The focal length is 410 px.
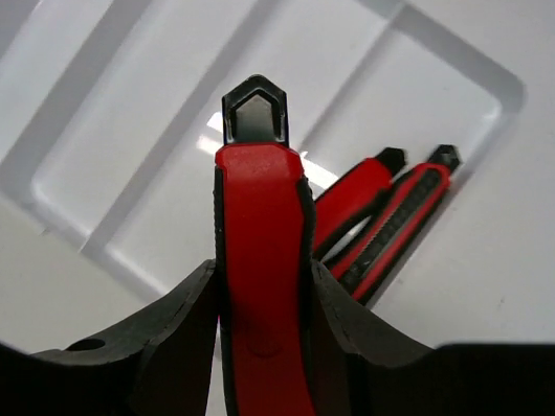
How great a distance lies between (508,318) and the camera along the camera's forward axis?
0.287 meters

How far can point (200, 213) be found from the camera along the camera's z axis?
308 millimetres

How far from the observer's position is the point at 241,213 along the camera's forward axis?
0.121m

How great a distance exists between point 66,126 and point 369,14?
9.53 inches

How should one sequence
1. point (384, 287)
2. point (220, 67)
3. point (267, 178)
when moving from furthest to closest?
1. point (220, 67)
2. point (384, 287)
3. point (267, 178)

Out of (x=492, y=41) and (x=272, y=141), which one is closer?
(x=272, y=141)

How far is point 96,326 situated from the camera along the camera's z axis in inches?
12.43

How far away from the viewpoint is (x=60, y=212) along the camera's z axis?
321mm

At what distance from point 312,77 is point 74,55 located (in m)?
0.184

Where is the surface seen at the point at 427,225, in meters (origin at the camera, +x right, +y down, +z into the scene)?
(0.109, 0.013, 0.294)

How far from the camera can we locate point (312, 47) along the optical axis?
30.3 cm

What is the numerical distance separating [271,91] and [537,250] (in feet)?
0.843

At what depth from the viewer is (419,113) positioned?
0.295 metres

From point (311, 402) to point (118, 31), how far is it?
30.2 cm

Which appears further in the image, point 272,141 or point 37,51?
point 37,51

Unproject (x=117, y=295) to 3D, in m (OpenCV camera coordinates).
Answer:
(-0.123, 0.068, 0.315)

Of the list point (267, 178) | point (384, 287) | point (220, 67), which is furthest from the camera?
point (220, 67)

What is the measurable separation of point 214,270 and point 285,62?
0.713ft

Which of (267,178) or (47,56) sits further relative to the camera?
(47,56)

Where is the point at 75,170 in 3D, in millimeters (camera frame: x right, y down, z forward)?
(-156, -29, 319)

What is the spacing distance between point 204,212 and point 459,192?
18.6 centimetres

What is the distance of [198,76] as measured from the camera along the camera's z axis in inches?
12.23

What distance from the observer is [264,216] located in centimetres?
12.0
